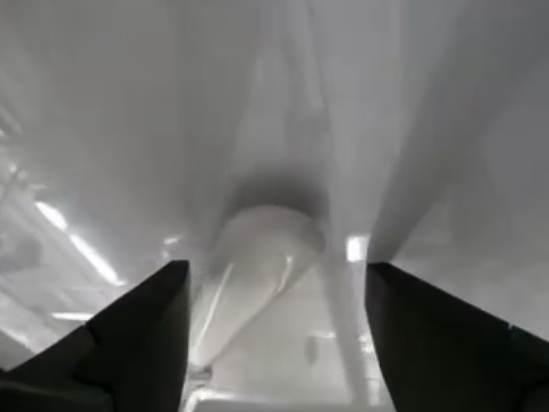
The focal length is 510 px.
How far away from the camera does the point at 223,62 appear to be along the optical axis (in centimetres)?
7.1

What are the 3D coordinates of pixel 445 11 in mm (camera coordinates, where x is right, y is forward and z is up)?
(20, 62, 23)

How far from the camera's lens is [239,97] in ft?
0.254

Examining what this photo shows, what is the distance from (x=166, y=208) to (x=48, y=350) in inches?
1.88

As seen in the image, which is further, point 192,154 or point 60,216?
point 60,216

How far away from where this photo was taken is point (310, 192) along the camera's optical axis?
0.100 meters

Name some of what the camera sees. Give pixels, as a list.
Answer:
- white handle [214, 325]

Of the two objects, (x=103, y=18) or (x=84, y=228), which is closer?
(x=103, y=18)

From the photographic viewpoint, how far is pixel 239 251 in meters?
0.109

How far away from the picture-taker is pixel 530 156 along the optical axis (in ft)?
0.284

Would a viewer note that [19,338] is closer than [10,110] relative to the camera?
No

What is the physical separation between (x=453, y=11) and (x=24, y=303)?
170mm

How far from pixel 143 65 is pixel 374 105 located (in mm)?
35

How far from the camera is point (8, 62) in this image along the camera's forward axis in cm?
7.3

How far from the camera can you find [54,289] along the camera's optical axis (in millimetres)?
164

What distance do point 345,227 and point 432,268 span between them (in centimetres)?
2.8

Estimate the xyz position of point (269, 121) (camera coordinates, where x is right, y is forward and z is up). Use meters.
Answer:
(-0.001, 0.082, 0.014)

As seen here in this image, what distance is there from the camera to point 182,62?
7.2 cm
